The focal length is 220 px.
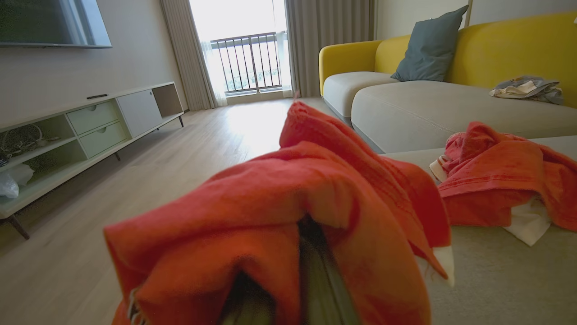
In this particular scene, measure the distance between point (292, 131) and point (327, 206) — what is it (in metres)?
0.045

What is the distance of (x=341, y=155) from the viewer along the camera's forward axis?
0.311 ft

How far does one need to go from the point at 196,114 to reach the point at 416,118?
2.672 meters

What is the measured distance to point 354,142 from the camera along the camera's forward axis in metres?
0.096

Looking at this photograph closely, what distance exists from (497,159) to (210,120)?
2.569 m

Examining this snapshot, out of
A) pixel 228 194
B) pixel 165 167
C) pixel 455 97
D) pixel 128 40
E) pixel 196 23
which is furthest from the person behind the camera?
pixel 196 23

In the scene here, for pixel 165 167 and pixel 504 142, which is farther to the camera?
pixel 165 167

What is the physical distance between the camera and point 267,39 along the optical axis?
303.3cm

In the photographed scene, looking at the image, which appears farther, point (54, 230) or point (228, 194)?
point (54, 230)

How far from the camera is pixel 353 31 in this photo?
9.623 ft

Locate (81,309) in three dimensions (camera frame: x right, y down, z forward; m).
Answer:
(-0.610, 0.439, 0.626)

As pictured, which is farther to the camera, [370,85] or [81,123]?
[370,85]

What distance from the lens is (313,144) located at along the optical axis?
88 mm

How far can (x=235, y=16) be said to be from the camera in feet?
9.586

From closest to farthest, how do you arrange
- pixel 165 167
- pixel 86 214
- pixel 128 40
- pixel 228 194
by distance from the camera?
pixel 228 194 < pixel 86 214 < pixel 165 167 < pixel 128 40

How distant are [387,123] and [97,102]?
1610 mm

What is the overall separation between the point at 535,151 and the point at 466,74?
1.267m

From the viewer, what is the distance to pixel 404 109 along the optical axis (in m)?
0.910

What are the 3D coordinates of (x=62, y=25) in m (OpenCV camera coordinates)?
(-1.463, -0.882, 1.361)

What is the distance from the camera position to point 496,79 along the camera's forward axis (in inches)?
39.66

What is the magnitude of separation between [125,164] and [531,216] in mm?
1992

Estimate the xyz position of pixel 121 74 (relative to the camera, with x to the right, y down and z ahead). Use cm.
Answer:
(-148.3, -78.1, 194.8)

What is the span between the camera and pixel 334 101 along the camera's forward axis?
198.6 centimetres
